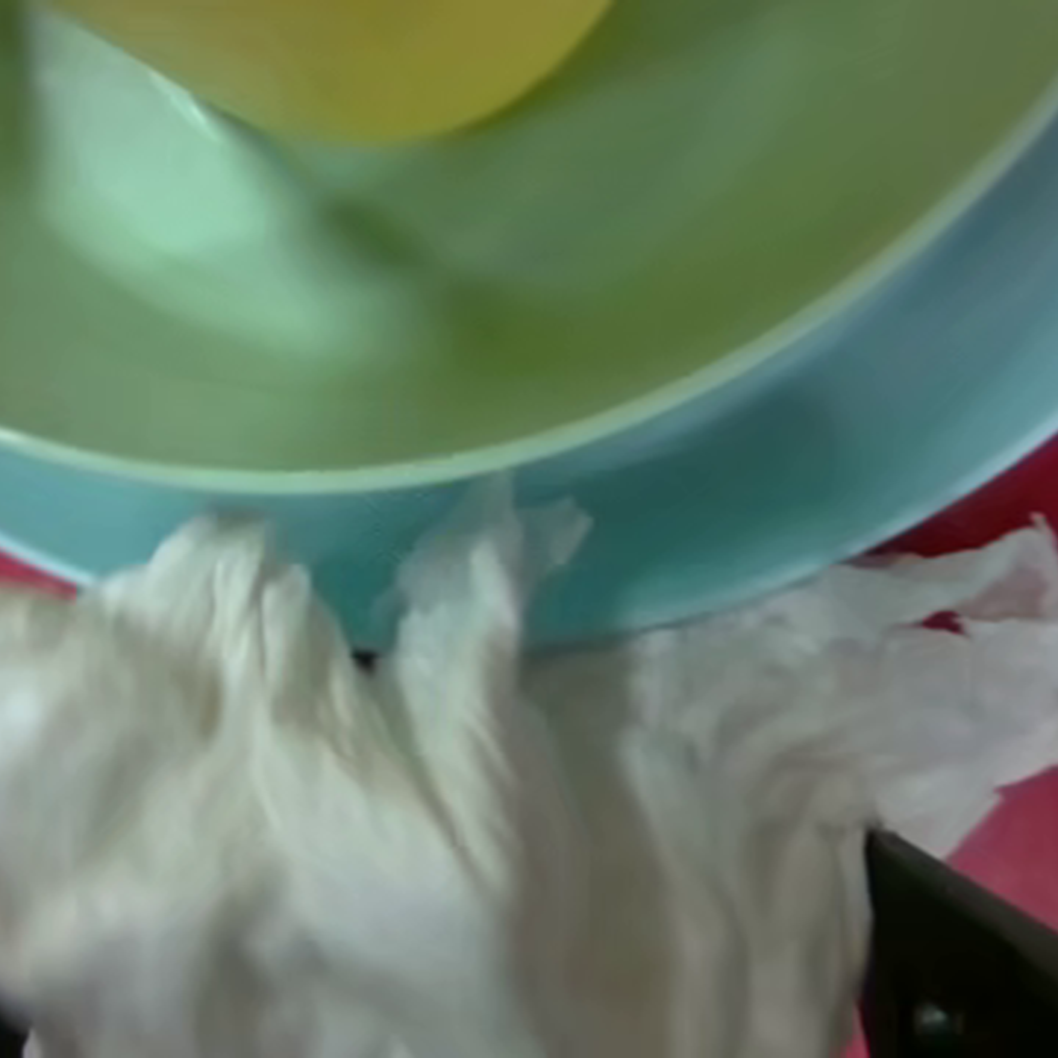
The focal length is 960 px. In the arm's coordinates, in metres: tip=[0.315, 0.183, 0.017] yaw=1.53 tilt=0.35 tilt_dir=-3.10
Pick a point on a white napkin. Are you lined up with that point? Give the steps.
White napkin: pixel (462, 853)
Spot straight below the gripper: (441, 875)
Error right in the picture ≈ 0.002 m
Error up in the picture ≈ 0.013 m
Picture right, in the arm's axes = (cos(yaw), sin(yaw)) = (cos(1.53), sin(1.53)) = (0.041, 0.999)
Picture up, in the arm's axes = (-sin(yaw), cos(yaw)) = (-0.999, 0.041)
Move = error right × picture right + error up × picture up = 0.002 × (0.041, 0.999) + 0.013 × (-0.999, 0.041) = (-0.013, 0.003) m
New position = tip + move = (0.315, 0.183) + (-0.013, 0.003) = (0.302, 0.186) m
Length of the move = √((-0.013)² + 0.003²) = 0.013 m
Lined up (within 0.02 m)? 0.013 < 0.02, so yes
